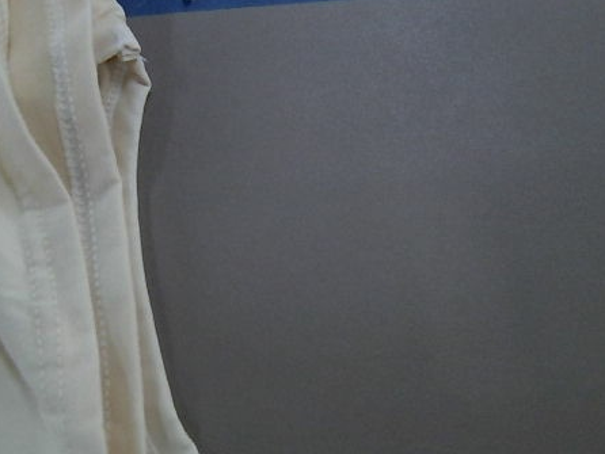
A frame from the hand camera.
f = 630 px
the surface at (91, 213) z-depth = 8.7 inches
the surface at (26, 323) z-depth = 8.2 inches
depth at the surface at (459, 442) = 8.2 inches
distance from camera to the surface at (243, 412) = 8.3 inches
